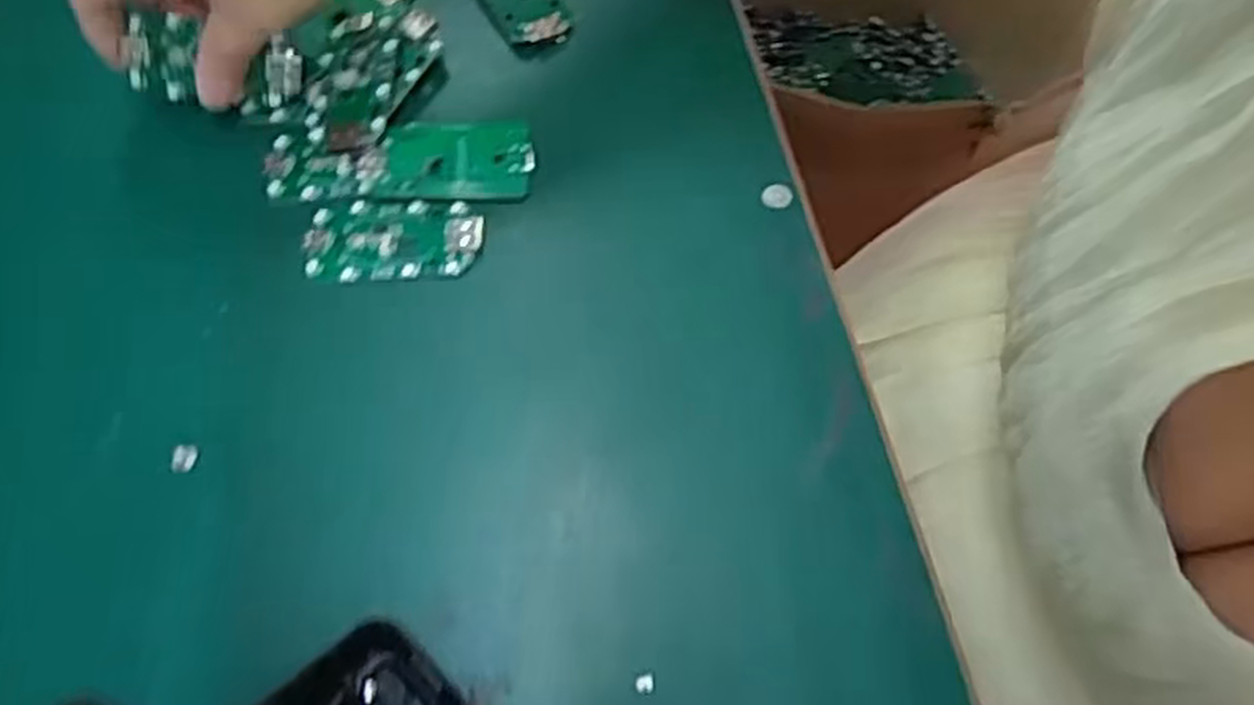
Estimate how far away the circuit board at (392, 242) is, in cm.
35.5
